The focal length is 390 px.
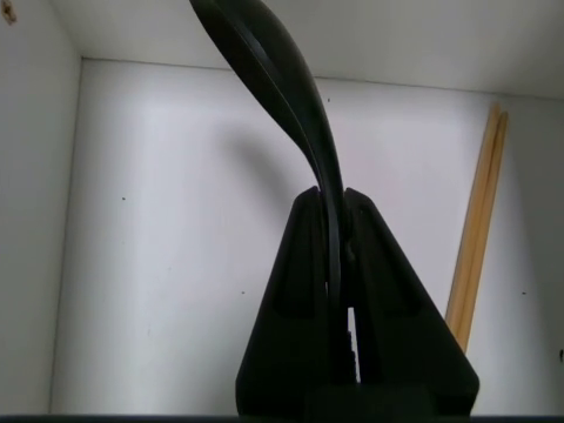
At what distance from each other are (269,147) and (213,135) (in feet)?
0.099

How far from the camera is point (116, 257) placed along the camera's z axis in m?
0.190

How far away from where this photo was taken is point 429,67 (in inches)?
7.88

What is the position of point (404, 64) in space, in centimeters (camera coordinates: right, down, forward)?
(6.6, -8.0, 20.0)

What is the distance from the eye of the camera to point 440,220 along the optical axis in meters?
0.194

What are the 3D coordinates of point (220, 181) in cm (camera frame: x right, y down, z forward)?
(-3.1, -1.5, 19.6)

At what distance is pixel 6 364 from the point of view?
151 mm

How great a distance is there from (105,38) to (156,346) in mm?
151

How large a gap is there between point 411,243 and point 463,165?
55 mm

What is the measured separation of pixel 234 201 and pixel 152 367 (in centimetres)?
8.7

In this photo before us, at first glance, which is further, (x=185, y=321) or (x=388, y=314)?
(x=185, y=321)

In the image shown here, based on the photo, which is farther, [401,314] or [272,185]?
[272,185]

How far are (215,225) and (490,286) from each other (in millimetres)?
147

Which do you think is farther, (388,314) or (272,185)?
(272,185)

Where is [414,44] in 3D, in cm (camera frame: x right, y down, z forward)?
(6.8, -8.6, 19.0)

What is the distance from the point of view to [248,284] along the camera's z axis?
0.609 ft

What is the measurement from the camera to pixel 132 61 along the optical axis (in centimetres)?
20.8

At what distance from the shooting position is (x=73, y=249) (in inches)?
7.51

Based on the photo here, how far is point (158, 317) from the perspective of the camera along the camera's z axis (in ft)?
0.604

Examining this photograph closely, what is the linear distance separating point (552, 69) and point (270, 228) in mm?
179

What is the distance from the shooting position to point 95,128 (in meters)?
0.201
